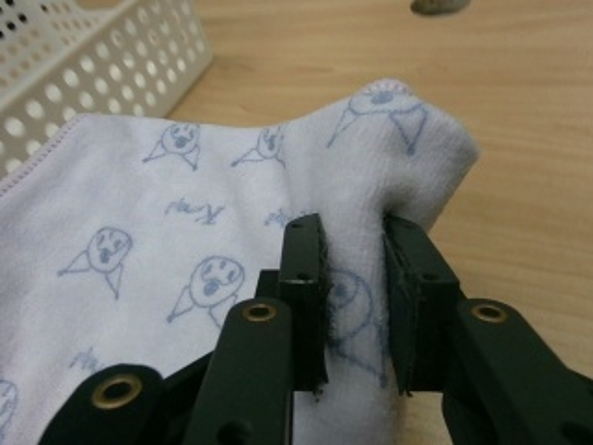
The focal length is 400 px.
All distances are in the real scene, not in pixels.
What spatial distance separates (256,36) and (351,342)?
35.5 centimetres

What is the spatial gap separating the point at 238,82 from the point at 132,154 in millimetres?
175

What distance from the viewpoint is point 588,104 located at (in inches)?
8.62

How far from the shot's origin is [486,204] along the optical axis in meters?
0.194

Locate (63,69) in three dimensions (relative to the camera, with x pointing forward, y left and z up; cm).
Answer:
(23.2, 13.1, 8.6)

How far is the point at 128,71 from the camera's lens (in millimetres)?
273

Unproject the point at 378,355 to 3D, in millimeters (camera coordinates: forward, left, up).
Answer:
(79, -16, -26)

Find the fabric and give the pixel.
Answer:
[201,241]

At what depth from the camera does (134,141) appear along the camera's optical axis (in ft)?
0.588

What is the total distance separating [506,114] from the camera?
0.230m

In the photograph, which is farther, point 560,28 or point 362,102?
point 560,28

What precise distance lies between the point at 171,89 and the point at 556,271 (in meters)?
0.282

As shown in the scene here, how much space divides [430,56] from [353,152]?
23.5 centimetres

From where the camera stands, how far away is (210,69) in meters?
0.351

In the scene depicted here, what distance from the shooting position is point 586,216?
0.580ft

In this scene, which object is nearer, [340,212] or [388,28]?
[340,212]

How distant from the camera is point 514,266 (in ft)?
0.559

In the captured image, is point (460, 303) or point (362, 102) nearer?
point (460, 303)
